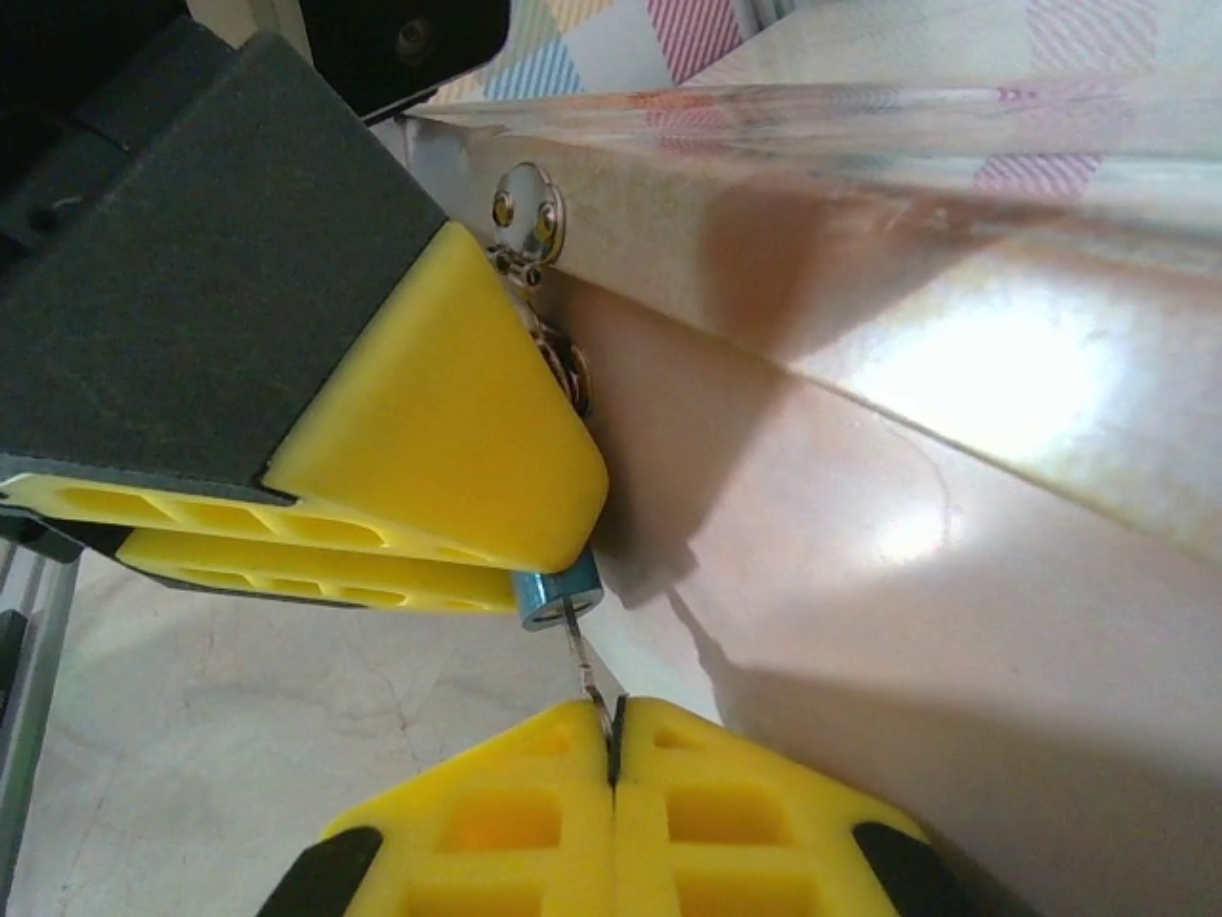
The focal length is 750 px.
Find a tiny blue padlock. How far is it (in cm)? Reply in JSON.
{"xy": [558, 593], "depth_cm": 9.9}
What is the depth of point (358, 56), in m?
0.132
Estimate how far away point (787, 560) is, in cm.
6.8
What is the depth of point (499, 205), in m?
0.106
